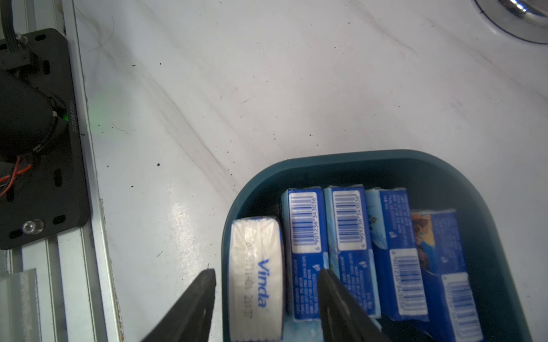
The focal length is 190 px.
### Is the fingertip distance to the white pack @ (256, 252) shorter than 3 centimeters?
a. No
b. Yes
b

